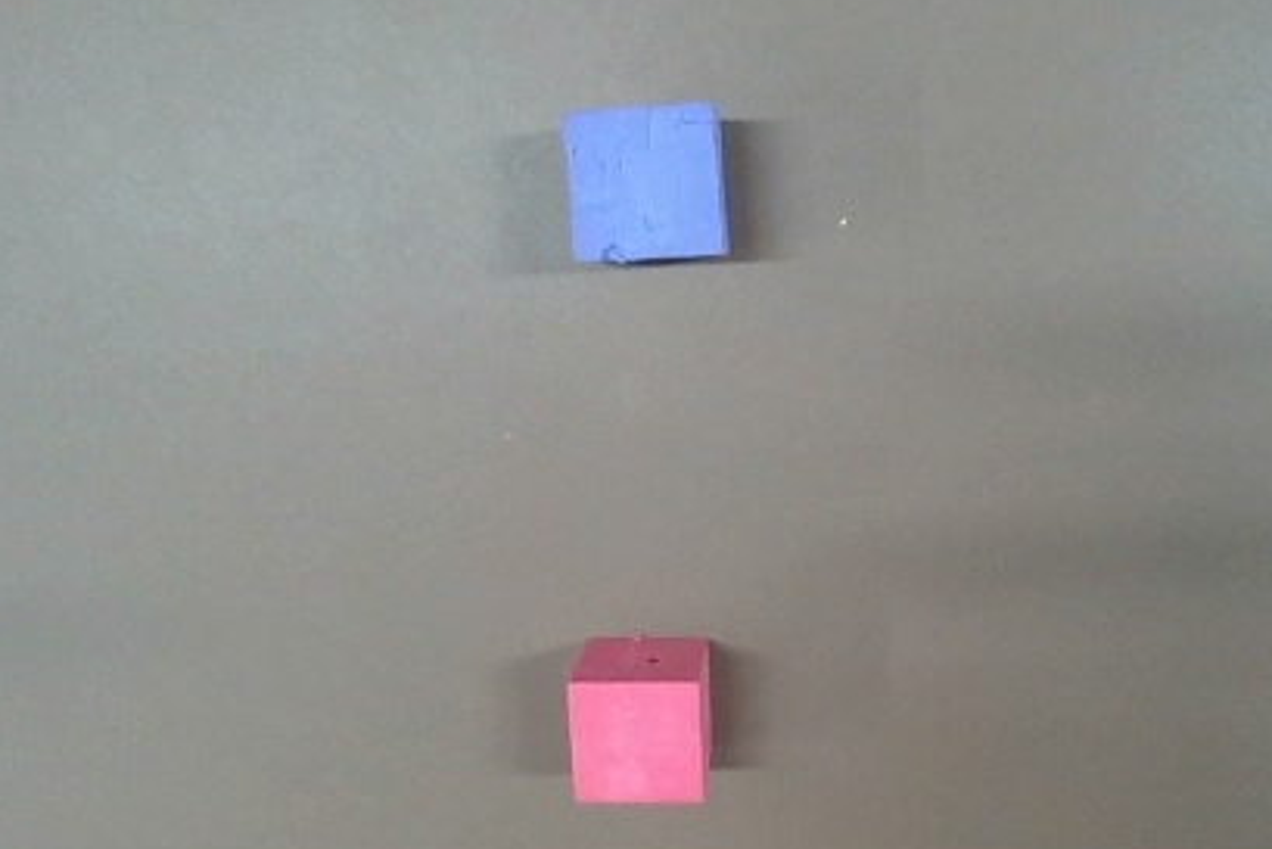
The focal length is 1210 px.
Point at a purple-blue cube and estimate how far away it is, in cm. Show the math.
Location: (648, 185)
Endpoints: (568, 190), (726, 179)
Size in pixels = √((726 - 568)² + (190 - 179)²) = 158 px
Real size ≈ 6.4 cm
Distance from the camera = focal length × real size / size in pixels = 1210 × 6.4 / 158 = 49.0 cm
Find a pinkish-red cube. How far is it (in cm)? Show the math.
Location: (639, 723)
Endpoints: (640, 639), (640, 803)
Size in pixels = 803 - 639 = 164 px
Real size ≈ 7.8 cm
Distance from the camera = focal length × real size / size in pixels = 1210 × 7.8 / 164 = 57.5 cm
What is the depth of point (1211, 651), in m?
0.59
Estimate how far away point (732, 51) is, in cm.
52.4
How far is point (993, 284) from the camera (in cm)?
54.6
